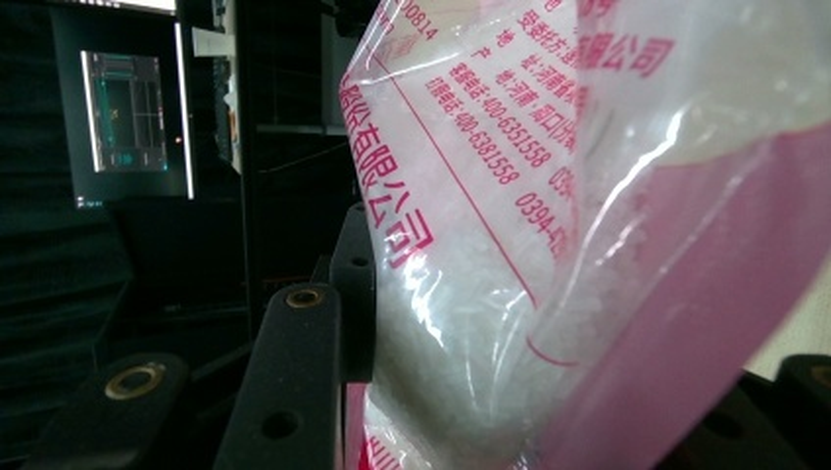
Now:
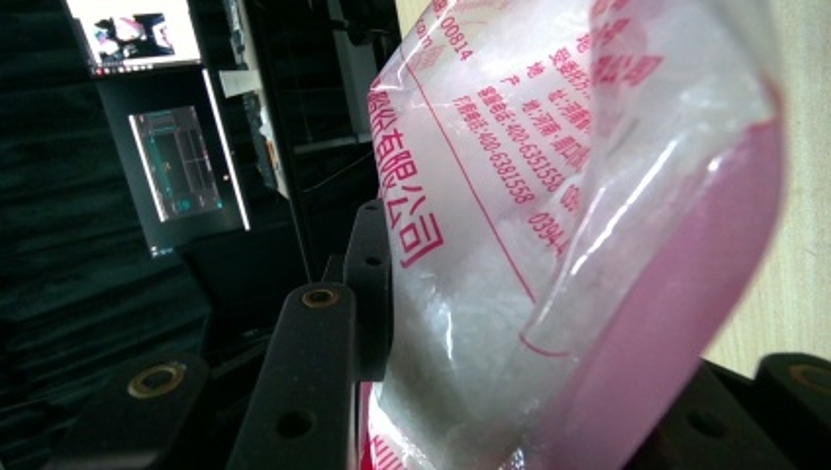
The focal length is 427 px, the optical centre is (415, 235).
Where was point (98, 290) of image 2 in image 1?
[4, 233]
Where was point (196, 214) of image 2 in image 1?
[137, 172]
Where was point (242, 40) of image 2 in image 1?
[224, 1]
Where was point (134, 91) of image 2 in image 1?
[92, 26]
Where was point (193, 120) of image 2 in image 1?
[153, 72]
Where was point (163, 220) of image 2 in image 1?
[98, 170]
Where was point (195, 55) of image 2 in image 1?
[169, 6]
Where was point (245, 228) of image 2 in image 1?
[189, 196]
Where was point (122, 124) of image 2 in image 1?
[72, 58]
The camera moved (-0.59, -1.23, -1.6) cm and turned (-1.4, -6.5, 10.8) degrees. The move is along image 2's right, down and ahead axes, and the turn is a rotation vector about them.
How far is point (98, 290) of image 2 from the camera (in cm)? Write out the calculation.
In image 1: (4, 233)
Lens distortion: small
Without the rotation = (4, 233) rotated by (1.4, 6.5, -10.8) degrees = (94, 289)
Shift in x = 94 - 98 = -4 px, too small to triangulate
Depth by eye ~ 207.6 cm
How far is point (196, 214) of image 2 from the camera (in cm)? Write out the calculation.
In image 1: (137, 172)
Lens distortion: small
Without the rotation = (137, 172) rotated by (1.4, 6.5, -10.8) degrees = (194, 211)
Shift in y = 211 - 214 = -3 px, too small to triangulate
Depth by eye ~ 174.7 cm
